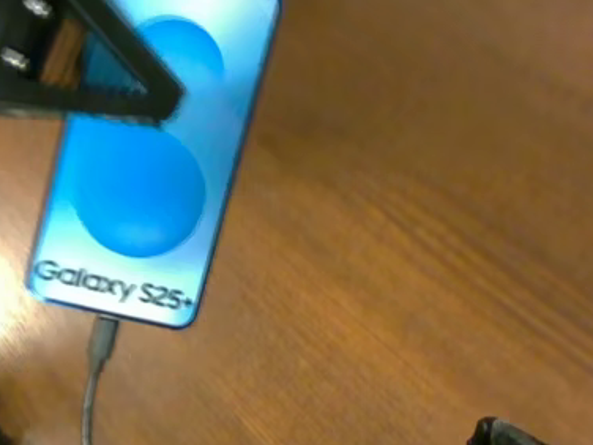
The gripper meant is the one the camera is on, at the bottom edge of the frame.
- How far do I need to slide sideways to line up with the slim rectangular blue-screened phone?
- Should be 0.037 m to the left.
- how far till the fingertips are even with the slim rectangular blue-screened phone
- About 0.140 m, forward only.
